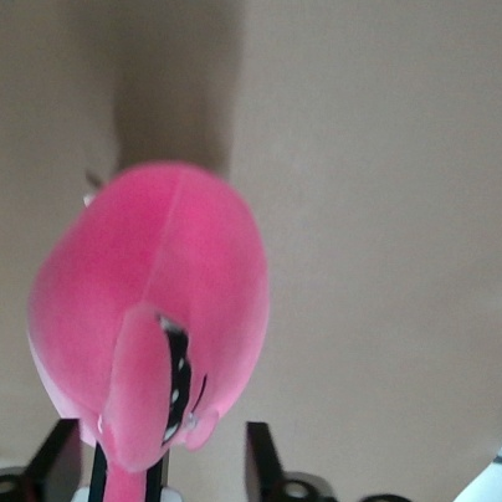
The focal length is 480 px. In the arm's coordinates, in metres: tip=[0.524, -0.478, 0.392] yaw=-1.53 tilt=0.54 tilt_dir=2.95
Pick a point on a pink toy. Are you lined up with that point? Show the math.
Pink toy: at (148, 302)
Spot straight below the gripper: (205, 257)
Gap right in the image ≈ -0.025 m
Gap up in the image ≈ -0.006 m
Image right, in the arm's axes = (cos(yaw), sin(yaw)) = (cos(-1.53), sin(-1.53)) = (0.041, -0.999)
Image up, in the arm's axes = (-sin(yaw), cos(yaw)) = (0.999, 0.041)
Move = gap right × image right + gap up × image up = -0.025 × (0.041, -0.999) + (-0.006) × (0.999, 0.041) = (-0.007, 0.025) m
Target = tip + move = (0.524, -0.478) + (-0.007, 0.025) = (0.517, -0.453) m
Distance to move = √((-0.007)² + 0.025²) = 0.026 m
Lined up (within 0.02 m)? 0.026 ≥ 0.02, so no
